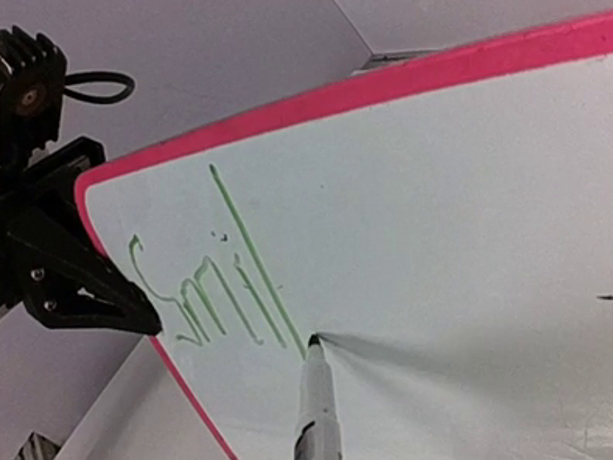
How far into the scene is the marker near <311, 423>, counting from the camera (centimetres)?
11.2cm.

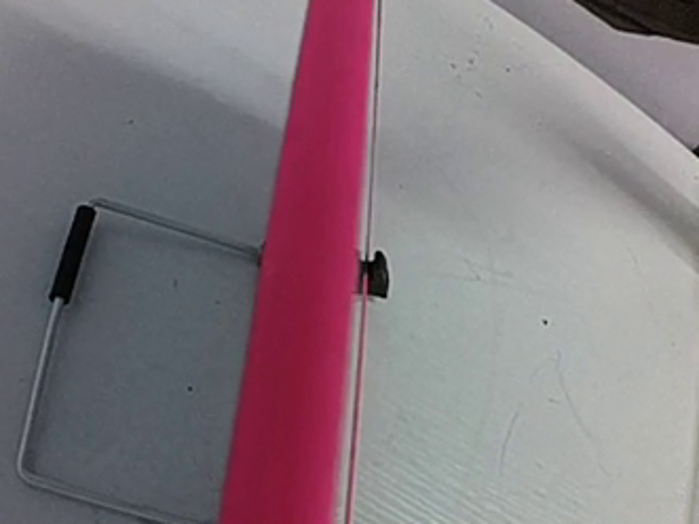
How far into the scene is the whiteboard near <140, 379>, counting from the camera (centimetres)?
32.2cm.

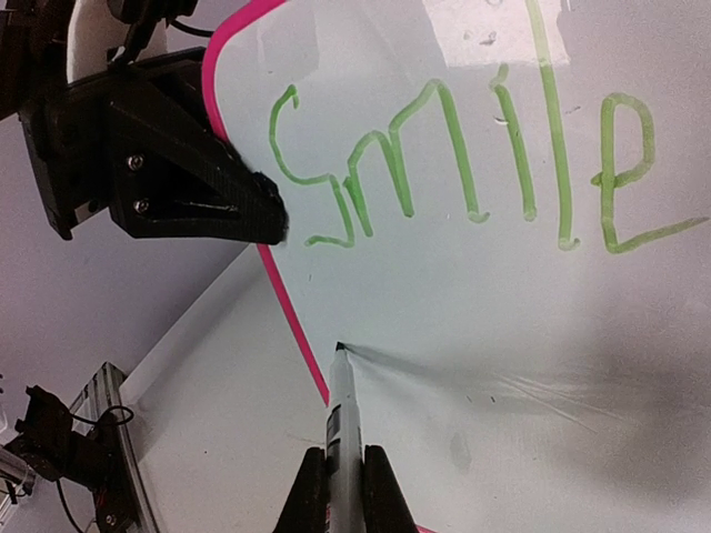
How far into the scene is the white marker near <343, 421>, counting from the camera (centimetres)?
10.5cm.

